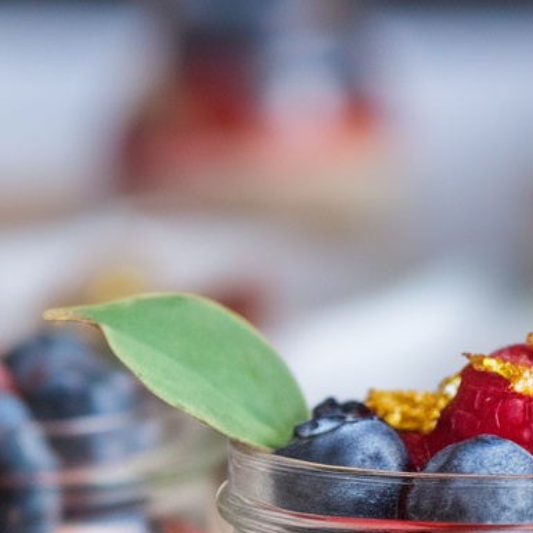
In the real world, how long is the green leaf garnish at pixel (200, 362)?
Options: 5.3 cm | 3.3 cm
Answer:
3.3 cm
Give me the range from the camera to the green leaf garnish at pixel (200, 362).
Options: 77.0 cm | 43.0 cm | 137.8 cm
Answer:
43.0 cm
